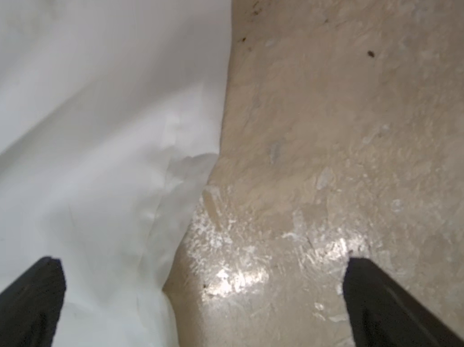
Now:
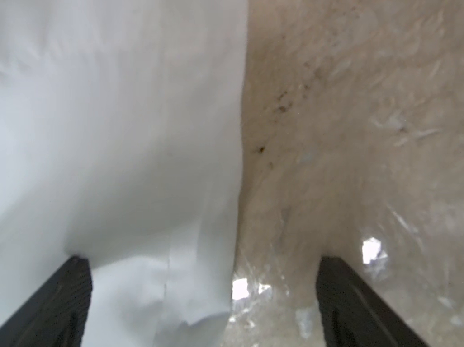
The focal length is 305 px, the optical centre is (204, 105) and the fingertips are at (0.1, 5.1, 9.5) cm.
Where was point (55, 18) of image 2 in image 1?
out of view
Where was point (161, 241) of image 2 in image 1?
[177, 99]
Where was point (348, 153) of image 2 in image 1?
[296, 38]
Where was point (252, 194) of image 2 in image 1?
[237, 69]
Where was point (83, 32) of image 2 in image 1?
out of view
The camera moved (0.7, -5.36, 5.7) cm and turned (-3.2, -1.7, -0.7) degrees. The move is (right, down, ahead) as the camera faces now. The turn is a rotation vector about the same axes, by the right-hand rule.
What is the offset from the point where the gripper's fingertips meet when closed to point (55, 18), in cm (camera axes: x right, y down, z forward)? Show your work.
In image 1: out of view, so can't triangulate
Depth by eye ≈ 9.2 cm
Right of the camera = (x − centre x) × depth ÷ focal length = (55 − 204) × 9.2 ÷ 305 = -4.5 cm
Down from the camera = (y − centre y) × depth ÷ focal length = (18 − 105) × 9.2 ÷ 305 = -2.6 cm
Offset = (right, down, depth) − fingertips = (-4.5, -2.6, 9.2) − (0.1, 5.1, 9.5) = (-4.6, -7.7, -0.3) cm
If I closed now, would that point be between the fingertips? no
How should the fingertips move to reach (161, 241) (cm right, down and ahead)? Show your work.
In image 1: (177, 99)
Lens distortion: small
With the camera's turn undone = (177, 99) rotated by (3.2, 1.7, 0.7) degrees = (186, 82)
Parallax in y = 82 − 241 = -159 px
Pixels from centre = 82 − 105 = -23 px
Depth = (focal length × move down − pixels from centre × move ahead) ÷ parallax = (305 × (-5.36) − (-23) × 5.7) ÷ (-159) = (-1634.8 − (-131.1)) ÷ (-159) = -1503.7 ÷ (-159) = 9.5 cm
Right of the camera ≈ -1.3 cm
Down from the camera ≈ 3.9 cm
Offset = (right, down, depth) − fingertips = (-1.3, 3.9, 9.5) − (0.1, 5.1, 9.5) = (-1.4, -1.2, 0.0) cm
If I closed now, would that point be between the fingertips? maybe
